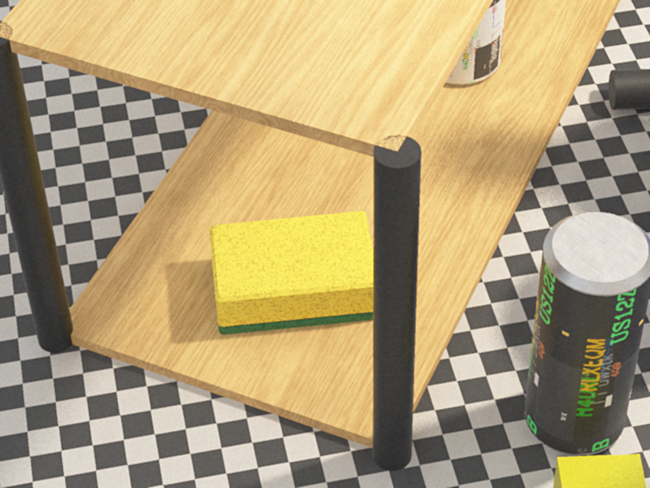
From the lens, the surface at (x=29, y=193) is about 81.7 cm away.
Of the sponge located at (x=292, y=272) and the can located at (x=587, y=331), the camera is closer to the can.
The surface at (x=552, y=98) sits 102.9 cm from the camera.
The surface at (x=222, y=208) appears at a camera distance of 96.9 cm.
